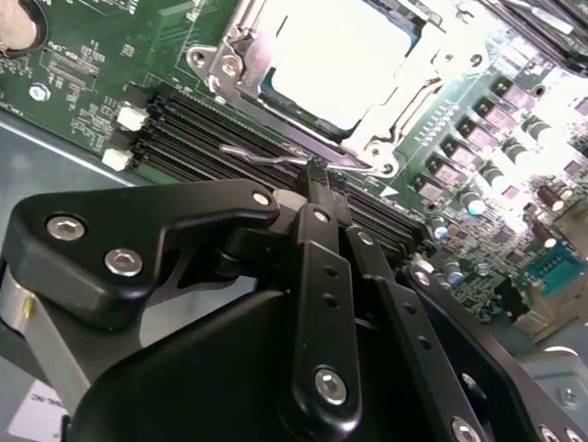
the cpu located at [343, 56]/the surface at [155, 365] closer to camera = surface at [155, 365]
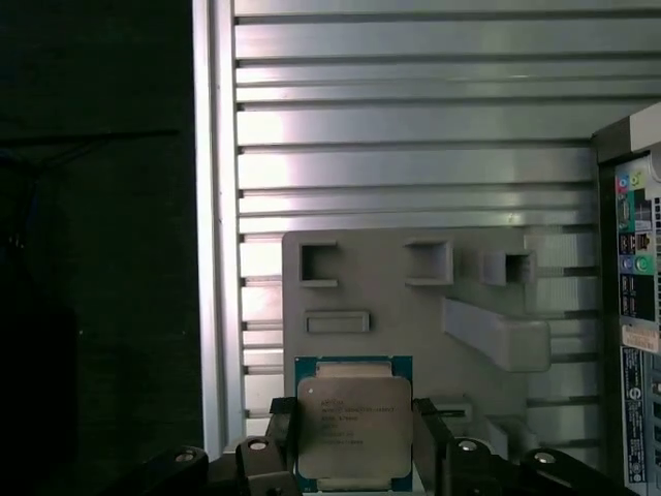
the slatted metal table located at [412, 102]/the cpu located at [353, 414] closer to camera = cpu
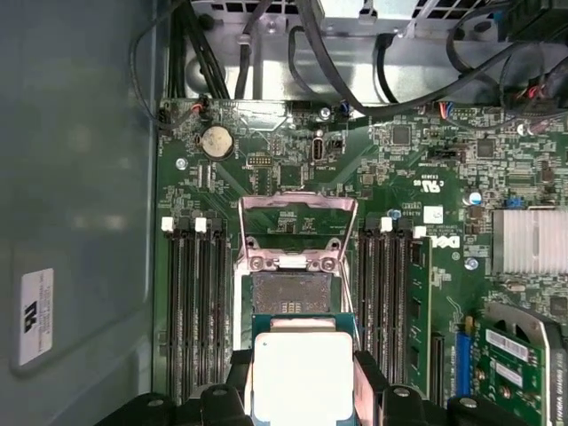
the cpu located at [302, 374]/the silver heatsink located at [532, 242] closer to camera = cpu
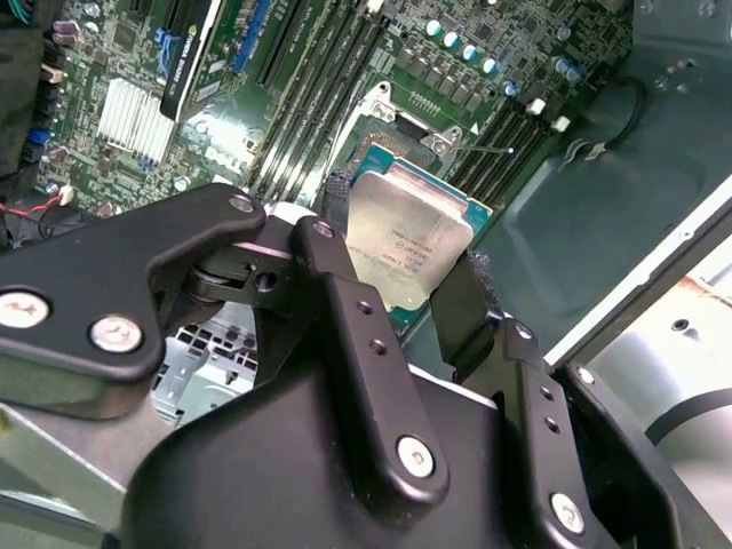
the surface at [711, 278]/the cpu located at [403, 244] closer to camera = cpu located at [403, 244]
